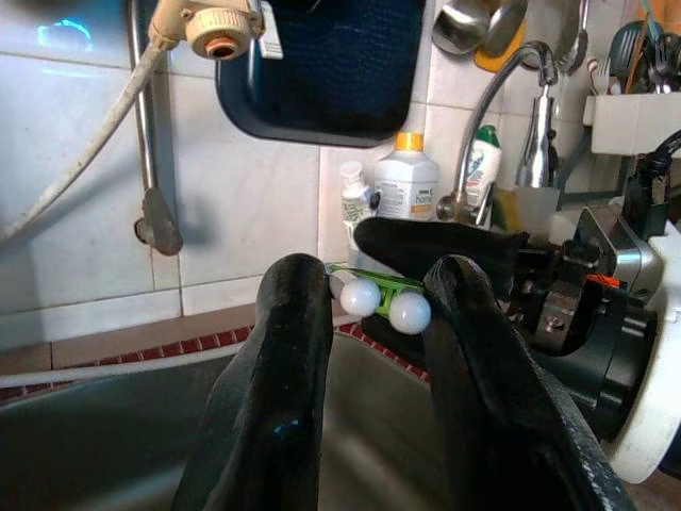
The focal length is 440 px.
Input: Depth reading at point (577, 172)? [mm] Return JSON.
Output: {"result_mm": 847}
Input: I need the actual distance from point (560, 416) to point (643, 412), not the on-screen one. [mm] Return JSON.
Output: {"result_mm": 73}
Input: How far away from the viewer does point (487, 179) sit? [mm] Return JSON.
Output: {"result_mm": 690}
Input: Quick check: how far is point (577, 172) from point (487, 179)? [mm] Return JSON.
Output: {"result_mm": 282}
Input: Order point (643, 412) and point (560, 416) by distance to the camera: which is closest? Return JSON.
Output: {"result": "point (560, 416)"}
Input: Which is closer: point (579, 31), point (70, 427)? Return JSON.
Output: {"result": "point (70, 427)"}
